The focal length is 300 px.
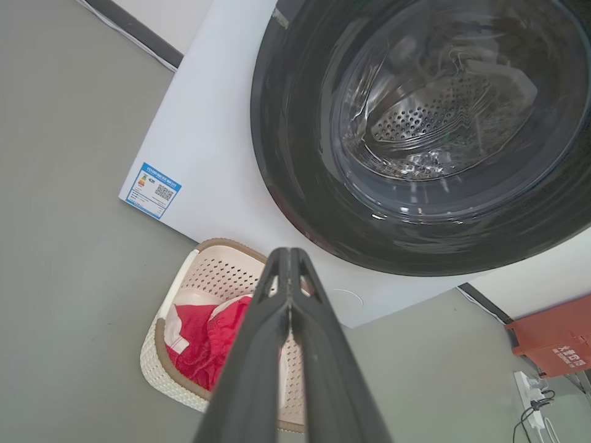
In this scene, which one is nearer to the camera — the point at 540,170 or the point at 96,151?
the point at 540,170

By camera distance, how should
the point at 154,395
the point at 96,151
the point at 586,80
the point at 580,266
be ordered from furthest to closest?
the point at 580,266 > the point at 96,151 > the point at 154,395 > the point at 586,80

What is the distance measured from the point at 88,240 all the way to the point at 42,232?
0.211ft

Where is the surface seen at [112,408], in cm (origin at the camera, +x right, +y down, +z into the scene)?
(-25.0, 25.6, 40.5)

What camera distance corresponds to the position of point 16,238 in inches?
17.02

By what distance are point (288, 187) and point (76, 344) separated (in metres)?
0.373

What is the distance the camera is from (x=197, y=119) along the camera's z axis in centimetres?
41.4

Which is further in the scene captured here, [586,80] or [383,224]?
[383,224]

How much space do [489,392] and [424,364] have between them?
37.8 centimetres

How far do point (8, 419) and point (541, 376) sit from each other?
1712mm

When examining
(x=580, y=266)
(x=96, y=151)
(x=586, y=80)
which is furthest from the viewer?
(x=580, y=266)

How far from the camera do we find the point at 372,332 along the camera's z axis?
0.848 meters

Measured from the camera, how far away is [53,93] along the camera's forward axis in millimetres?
597

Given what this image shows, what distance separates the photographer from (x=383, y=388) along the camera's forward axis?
76.3cm

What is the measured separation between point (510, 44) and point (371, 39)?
16.0cm

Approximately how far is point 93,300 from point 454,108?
60.3 centimetres

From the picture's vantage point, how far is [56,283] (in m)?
0.435

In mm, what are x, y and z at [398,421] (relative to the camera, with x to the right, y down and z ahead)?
(251, 493, 741)

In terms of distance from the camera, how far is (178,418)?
44.7 centimetres

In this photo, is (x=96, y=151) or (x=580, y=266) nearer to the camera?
(x=96, y=151)

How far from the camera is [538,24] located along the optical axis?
299 millimetres

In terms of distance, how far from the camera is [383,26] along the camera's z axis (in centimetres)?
32.1

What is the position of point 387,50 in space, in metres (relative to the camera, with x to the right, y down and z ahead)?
(0.110, -0.206, 0.351)
